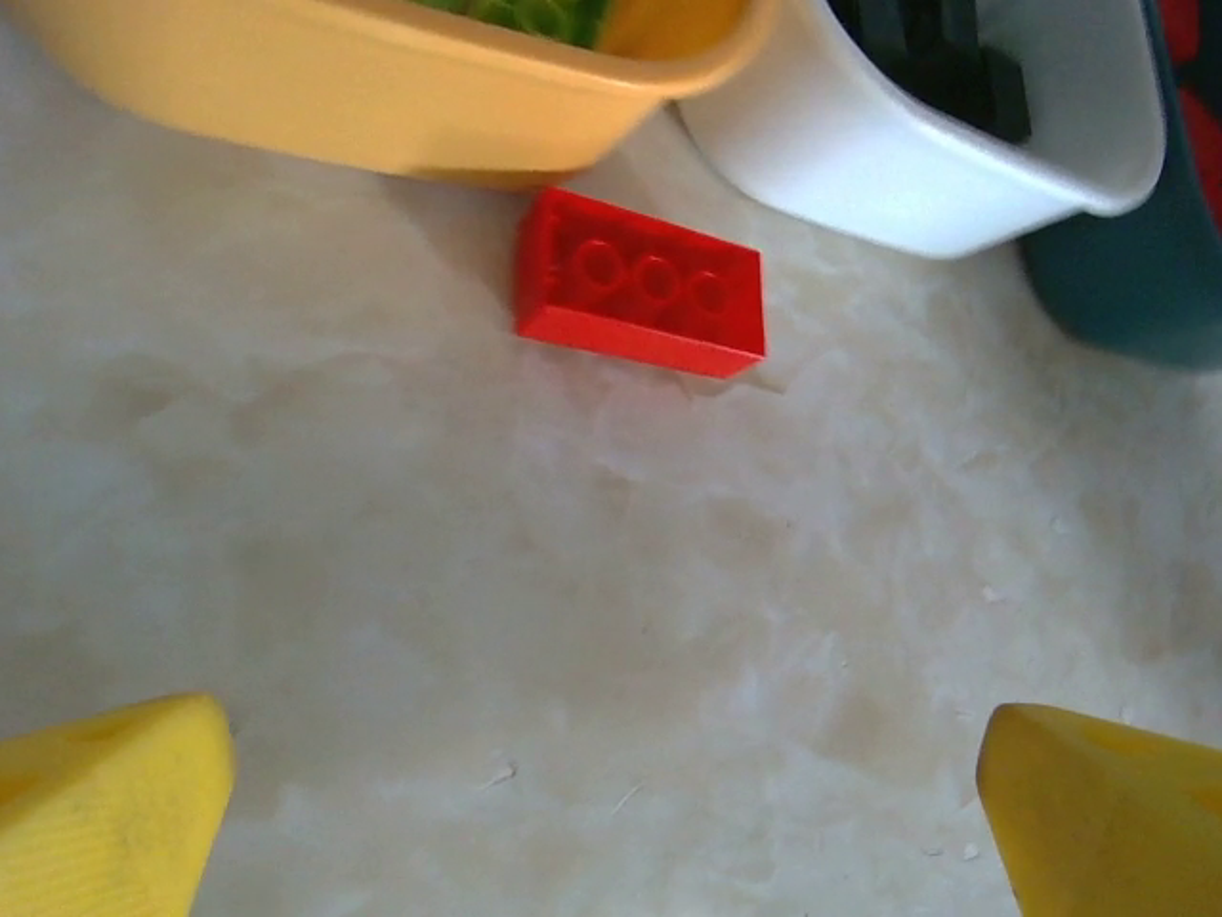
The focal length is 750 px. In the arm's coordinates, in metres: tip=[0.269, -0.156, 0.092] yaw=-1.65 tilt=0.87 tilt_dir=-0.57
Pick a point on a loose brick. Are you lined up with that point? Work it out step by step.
Loose brick: at (640, 283)
Going straight down, the gripper lands at: (423, 714)
Gap right in the image ≈ 0.040 m
Gap up in the image ≈ 0.101 m
Image right, in the arm's axes = (cos(yaw), sin(yaw)) = (cos(-1.65), sin(-1.65)) = (-0.079, -0.997)
Image up, in the arm's axes = (-sin(yaw), cos(yaw)) = (0.997, -0.079)
Move = gap right × image right + gap up × image up = 0.040 × (-0.079, -0.997) + 0.101 × (0.997, -0.079) = (0.098, -0.048) m
Target = tip + move = (0.269, -0.156) + (0.098, -0.048) = (0.367, -0.204) m
Length of the move = √(0.098² + (-0.048)²) = 0.109 m
Lined up (within 0.02 m)? 0.109 ≥ 0.02, so no
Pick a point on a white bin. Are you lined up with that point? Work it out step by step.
White bin: at (898, 163)
Going straight down, the gripper lands at: (423, 714)
Gap right in the image ≈ 0.103 m
Gap up in the image ≈ 0.141 m
Image right, in the arm's axes = (cos(yaw), sin(yaw)) = (cos(-1.65), sin(-1.65)) = (-0.079, -0.997)
Image up, in the arm's axes = (-sin(yaw), cos(yaw)) = (0.997, -0.079)
Move = gap right × image right + gap up × image up = 0.103 × (-0.079, -0.997) + 0.141 × (0.997, -0.079) = (0.132, -0.114) m
Target = tip + move = (0.269, -0.156) + (0.132, -0.114) = (0.401, -0.270) m
Length of the move = √(0.132² + (-0.114)²) = 0.174 m
Lined up (within 0.02 m)? 0.174 ≥ 0.02, so no
